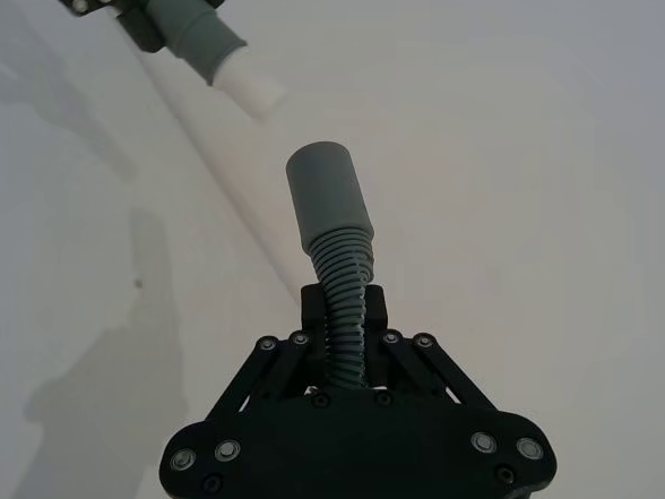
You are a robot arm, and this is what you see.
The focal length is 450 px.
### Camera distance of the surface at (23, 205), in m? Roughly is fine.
It's roughly 0.25 m from the lens.

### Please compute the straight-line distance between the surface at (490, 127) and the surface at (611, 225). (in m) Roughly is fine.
Approximately 0.12 m.

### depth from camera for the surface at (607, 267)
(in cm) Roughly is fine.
It's roughly 33 cm from the lens.

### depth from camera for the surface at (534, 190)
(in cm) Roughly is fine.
Somewhere near 34 cm.

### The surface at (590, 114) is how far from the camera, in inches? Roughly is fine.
Estimated at 14 in.

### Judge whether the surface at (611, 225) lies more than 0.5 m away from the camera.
no

